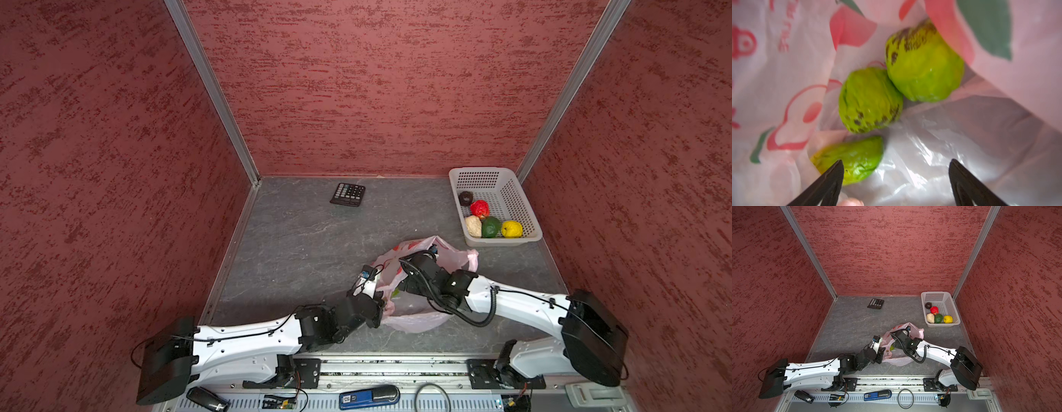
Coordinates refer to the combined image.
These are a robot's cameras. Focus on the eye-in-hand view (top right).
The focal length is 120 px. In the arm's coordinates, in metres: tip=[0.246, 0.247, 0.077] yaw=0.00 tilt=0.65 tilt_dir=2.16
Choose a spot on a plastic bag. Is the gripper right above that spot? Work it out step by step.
Plastic bag: at (785, 71)
Spot straight below the gripper: (912, 143)
Error right in the picture ≈ -0.284 m
Error up in the picture ≈ 0.120 m
Picture right, in the arm's axes = (cos(yaw), sin(yaw)) = (cos(0.00), sin(0.00)) = (1.000, 0.000)
Picture up, in the arm's axes = (-sin(yaw), cos(yaw)) = (0.000, 1.000)
Move = error right × picture right + error up × picture up = -0.284 × (1.000, 0.000) + 0.120 × (0.000, 1.000) = (-0.284, 0.120) m
Goal = tip + move = (0.246, 0.247) + (-0.284, 0.120) = (-0.038, 0.367) m
Distance to move = √((-0.284)² + 0.120²) = 0.308 m
Lined up (within 0.02 m)? 0.308 ≥ 0.02, so no
